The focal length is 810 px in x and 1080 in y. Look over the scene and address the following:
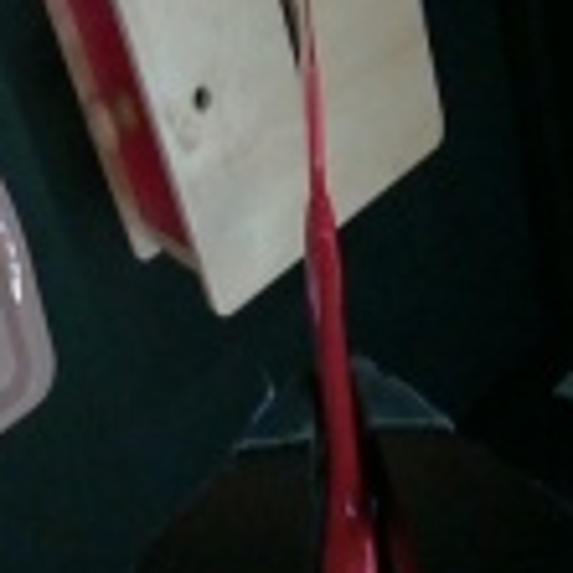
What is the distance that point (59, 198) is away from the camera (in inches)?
17.45

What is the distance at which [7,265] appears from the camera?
0.427 meters

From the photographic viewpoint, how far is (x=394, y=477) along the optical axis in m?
0.101

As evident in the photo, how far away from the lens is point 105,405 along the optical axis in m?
0.477

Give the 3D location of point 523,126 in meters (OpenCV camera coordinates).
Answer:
(0.183, -0.092, 0.625)

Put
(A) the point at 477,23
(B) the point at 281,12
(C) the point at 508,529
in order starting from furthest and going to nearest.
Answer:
(A) the point at 477,23 → (B) the point at 281,12 → (C) the point at 508,529

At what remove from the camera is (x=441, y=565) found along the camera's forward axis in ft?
0.271

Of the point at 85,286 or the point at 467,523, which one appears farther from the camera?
the point at 85,286

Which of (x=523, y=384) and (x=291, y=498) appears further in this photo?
(x=523, y=384)

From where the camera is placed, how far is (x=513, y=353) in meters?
0.669

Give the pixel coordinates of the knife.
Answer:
(322, 250)

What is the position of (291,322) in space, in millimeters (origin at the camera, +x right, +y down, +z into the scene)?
(4, 18, 541)

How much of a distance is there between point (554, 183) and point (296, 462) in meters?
0.573

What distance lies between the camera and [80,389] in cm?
46.6

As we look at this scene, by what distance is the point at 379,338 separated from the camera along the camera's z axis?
58.5cm

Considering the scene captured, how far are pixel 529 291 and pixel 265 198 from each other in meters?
0.355

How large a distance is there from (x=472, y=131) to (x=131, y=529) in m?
0.324

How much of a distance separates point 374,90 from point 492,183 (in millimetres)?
247
